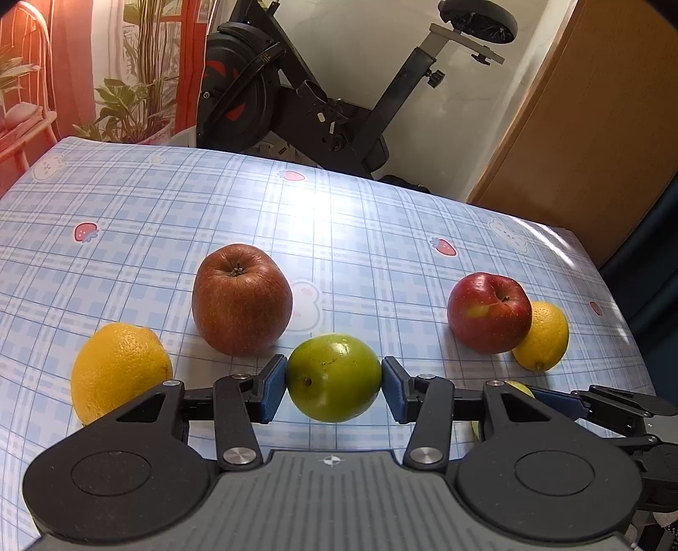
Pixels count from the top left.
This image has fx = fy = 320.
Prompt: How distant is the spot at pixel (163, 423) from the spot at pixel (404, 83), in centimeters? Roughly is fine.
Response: 89 centimeters.

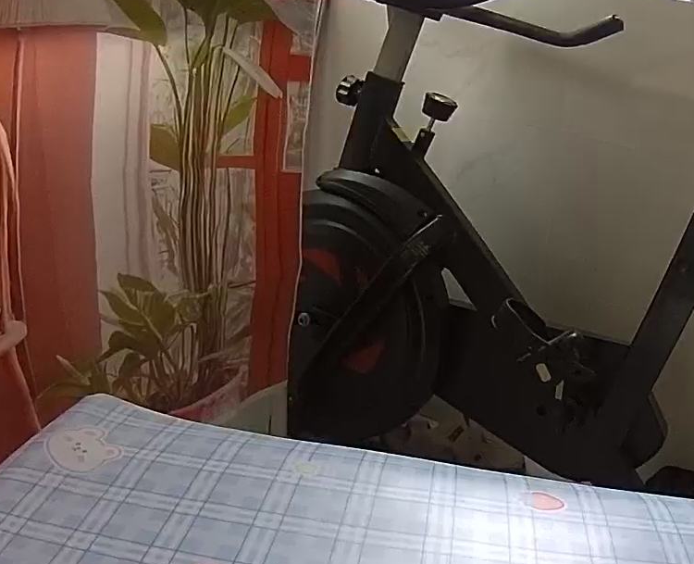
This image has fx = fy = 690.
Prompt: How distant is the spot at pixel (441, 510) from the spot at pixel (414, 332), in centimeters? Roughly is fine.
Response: 77 centimeters.

